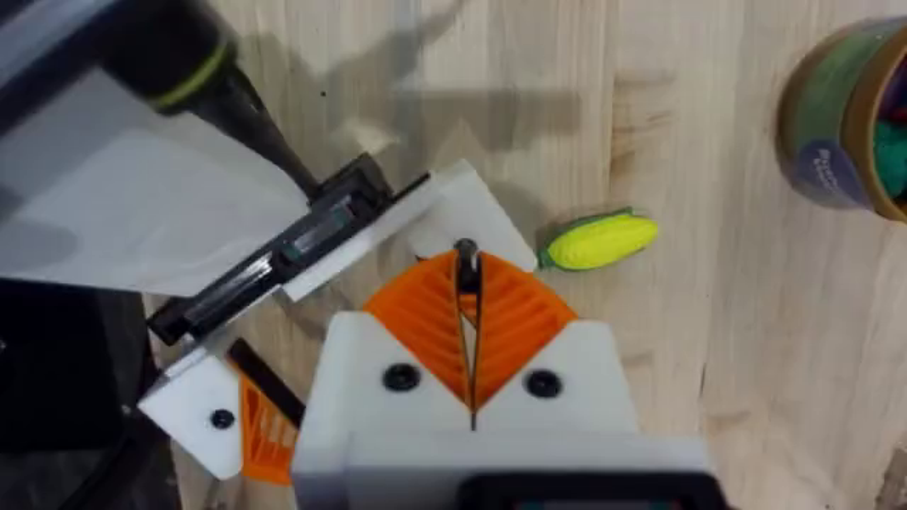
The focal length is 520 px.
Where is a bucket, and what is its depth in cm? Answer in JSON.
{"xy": [851, 115], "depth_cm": 31.2}
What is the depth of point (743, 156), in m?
0.40
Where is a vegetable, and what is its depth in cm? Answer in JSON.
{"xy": [600, 242], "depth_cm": 37.9}
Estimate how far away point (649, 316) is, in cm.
42.7
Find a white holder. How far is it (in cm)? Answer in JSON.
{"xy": [457, 213], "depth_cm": 20.8}
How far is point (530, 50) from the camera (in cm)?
37.0
